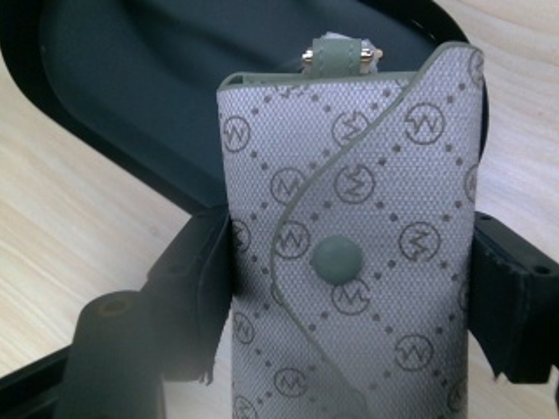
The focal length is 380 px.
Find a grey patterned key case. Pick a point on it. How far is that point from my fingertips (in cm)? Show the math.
Where the fingertips would meet: pixel (335, 231), depth ≈ 11.2 cm
Grey patterned key case: pixel (351, 262), depth ≈ 7.9 cm
Ahead = object depth − fingertip depth = 7.9 − 11.2 = -3.3 cm
Right of the fingertips ≈ 0.1 cm
Down from the fingertips ≈ 0.5 cm
Straight-line distance = √(ahead² + right² + down²) = √((-3.3)² + 0.1² + 0.5²) = 3.3 cm
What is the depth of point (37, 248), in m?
0.253
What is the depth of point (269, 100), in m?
0.079
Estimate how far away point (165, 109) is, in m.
0.235
